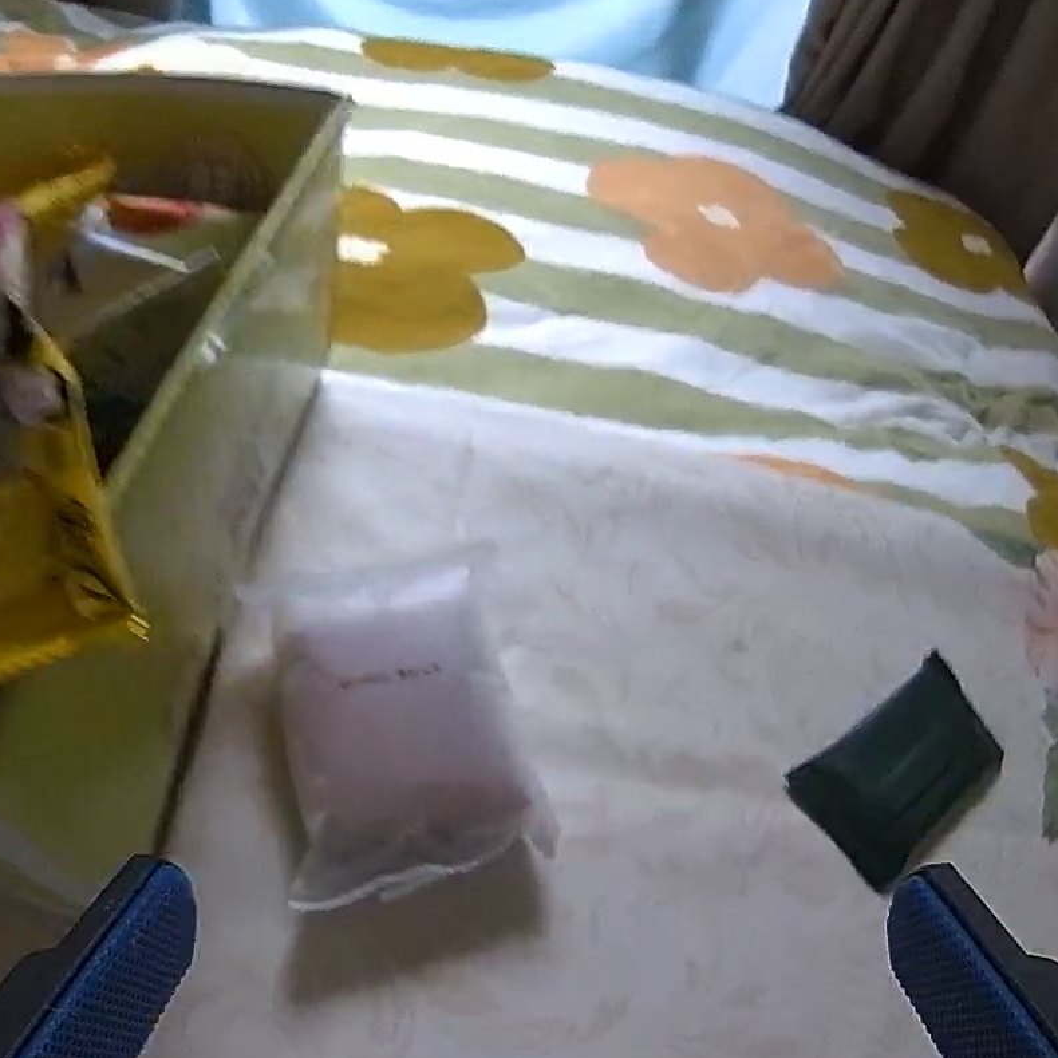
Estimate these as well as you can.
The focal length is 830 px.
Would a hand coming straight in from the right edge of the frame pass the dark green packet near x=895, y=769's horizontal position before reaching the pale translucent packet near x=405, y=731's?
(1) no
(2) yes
2
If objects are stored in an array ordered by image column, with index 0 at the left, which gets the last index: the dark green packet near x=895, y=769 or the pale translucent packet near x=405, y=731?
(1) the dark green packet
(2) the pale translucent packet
1
